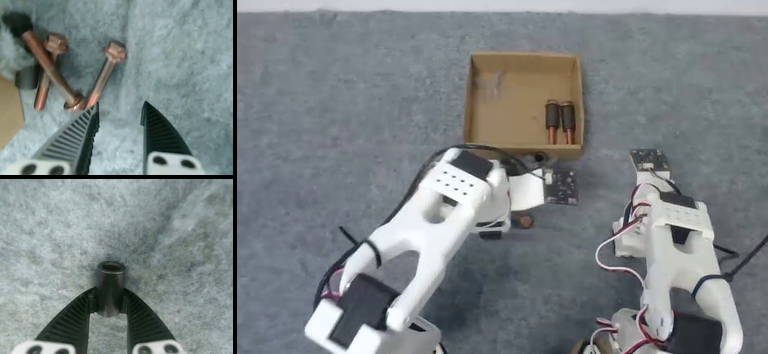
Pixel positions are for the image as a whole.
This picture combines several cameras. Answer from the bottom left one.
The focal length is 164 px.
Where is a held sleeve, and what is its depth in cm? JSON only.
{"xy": [111, 275], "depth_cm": 9.9}
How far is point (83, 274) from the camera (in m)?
0.116
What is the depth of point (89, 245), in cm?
10.8
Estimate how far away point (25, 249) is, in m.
0.110
